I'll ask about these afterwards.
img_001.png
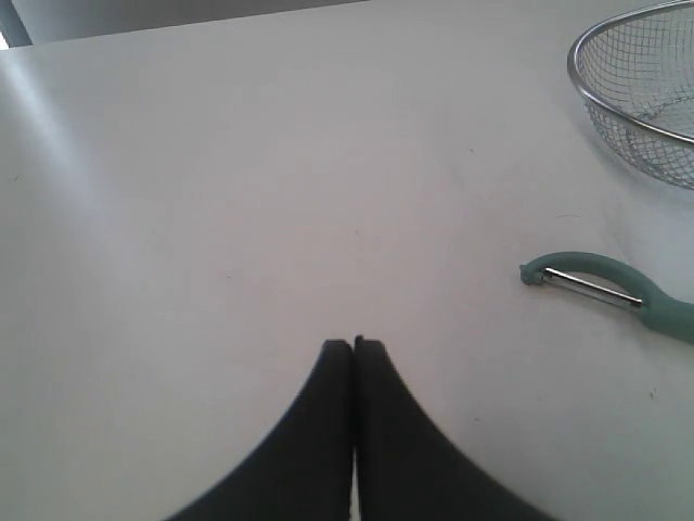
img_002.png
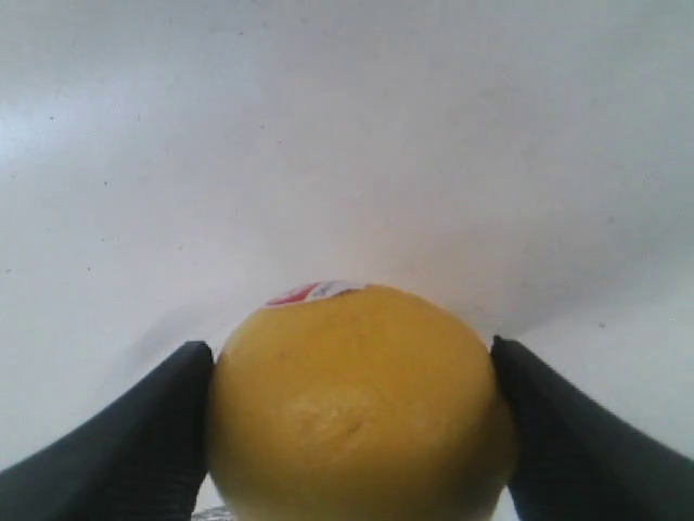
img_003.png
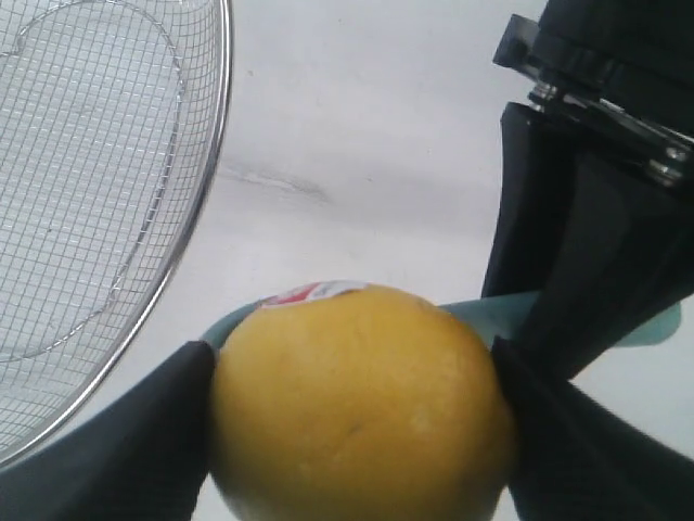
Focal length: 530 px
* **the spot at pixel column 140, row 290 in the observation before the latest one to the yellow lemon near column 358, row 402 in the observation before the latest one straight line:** 14cm
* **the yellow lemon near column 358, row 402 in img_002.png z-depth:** 8cm
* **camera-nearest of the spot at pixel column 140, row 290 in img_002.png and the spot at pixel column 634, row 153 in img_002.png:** The spot at pixel column 634, row 153 in img_002.png
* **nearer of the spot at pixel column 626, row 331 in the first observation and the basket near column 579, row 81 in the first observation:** The spot at pixel column 626, row 331 in the first observation
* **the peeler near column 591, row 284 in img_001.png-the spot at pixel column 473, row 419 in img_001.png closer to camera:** The spot at pixel column 473, row 419 in img_001.png
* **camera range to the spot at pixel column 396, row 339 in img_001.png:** 28cm
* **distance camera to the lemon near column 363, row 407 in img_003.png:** 8cm
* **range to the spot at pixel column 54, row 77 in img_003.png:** 32cm
